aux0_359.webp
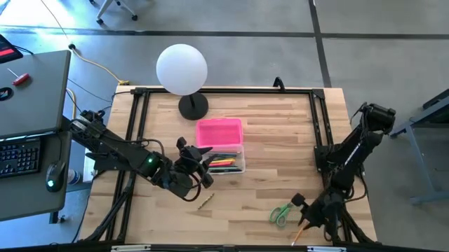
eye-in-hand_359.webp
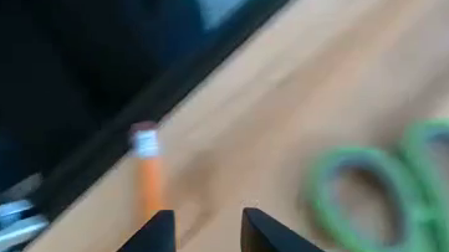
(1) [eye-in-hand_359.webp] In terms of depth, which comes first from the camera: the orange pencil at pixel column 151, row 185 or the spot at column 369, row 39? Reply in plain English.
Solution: Weighing the orange pencil at pixel column 151, row 185 against the spot at column 369, row 39 for camera distance, the nearer is the orange pencil at pixel column 151, row 185.
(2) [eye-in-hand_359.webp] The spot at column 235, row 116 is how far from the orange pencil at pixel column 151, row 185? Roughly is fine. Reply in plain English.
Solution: The spot at column 235, row 116 lies at a distance from the orange pencil at pixel column 151, row 185 of about 5 centimeters.
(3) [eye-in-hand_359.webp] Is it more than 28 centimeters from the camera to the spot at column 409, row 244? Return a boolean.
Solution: False
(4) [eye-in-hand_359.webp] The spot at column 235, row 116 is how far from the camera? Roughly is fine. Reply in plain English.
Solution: The spot at column 235, row 116 sits 20 centimeters from the camera.
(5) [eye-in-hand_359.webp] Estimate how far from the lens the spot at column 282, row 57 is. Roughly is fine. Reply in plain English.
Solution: The range from the camera to the spot at column 282, row 57 is 21 centimeters.
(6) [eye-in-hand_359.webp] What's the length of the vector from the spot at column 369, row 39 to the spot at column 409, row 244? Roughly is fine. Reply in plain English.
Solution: Measured point to point, the spot at column 369, row 39 and the spot at column 409, row 244 are 11 centimeters apart.
